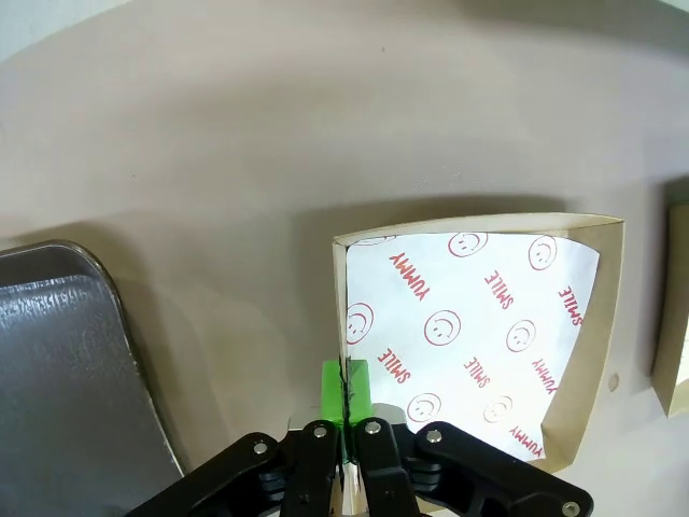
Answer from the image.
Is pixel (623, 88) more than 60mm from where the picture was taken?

yes

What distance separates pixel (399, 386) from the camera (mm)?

176mm

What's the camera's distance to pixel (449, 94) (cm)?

15.1cm

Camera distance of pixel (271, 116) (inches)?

5.8in

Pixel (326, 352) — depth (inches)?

6.8in

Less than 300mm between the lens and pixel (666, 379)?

yes

